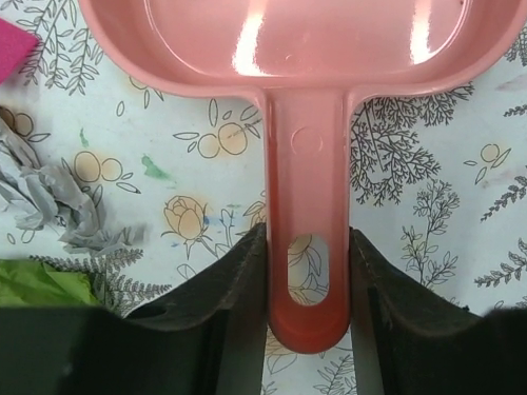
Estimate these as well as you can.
- Which of the pan located at column 308, row 24 and the handle located at column 306, row 120 is at the greater distance from the camera?
A) the handle
B) the pan
- B
- is the handle located at column 306, row 120 over 4 centimeters wide
A) No
B) Yes
- A
- What's the real length of the handle located at column 306, row 120, longest dimension?
A) 14 centimeters
B) 8 centimeters
C) 24 centimeters
D) 41 centimeters
- B
